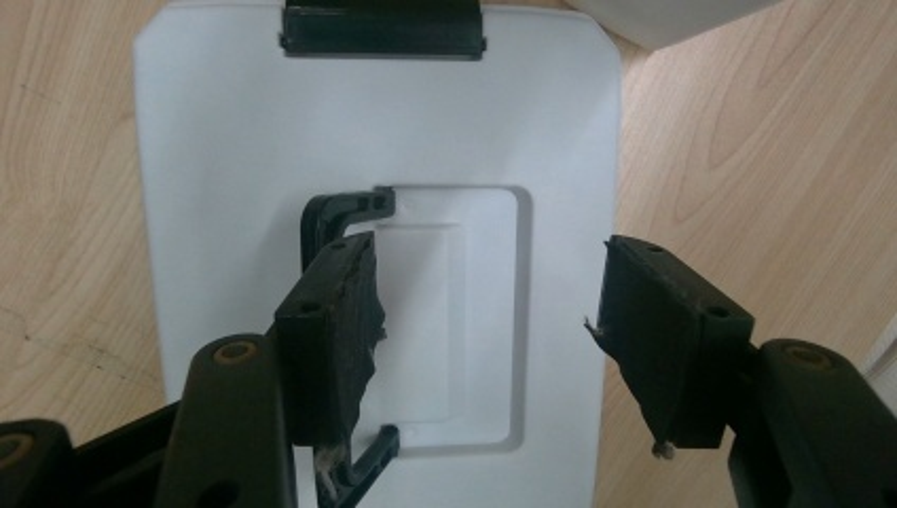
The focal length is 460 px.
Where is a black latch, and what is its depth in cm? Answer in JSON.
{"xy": [409, 28], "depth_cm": 15.9}
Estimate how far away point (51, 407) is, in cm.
20.1
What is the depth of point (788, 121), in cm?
20.3
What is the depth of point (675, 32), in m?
0.165
